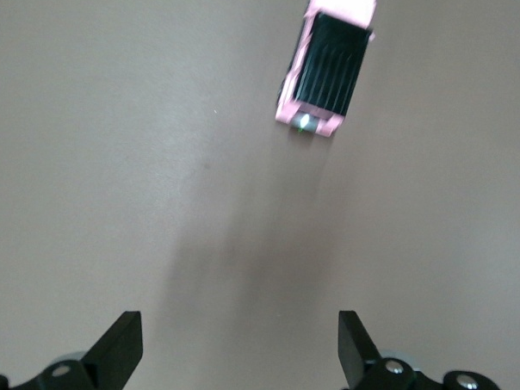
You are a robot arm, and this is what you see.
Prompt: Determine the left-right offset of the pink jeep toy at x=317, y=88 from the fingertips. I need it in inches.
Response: Right 2.0 inches.

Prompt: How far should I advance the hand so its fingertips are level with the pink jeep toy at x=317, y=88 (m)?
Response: 0.089 metres.

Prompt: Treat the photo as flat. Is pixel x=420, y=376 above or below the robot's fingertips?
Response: Below.

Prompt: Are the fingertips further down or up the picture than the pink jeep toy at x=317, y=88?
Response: Down.

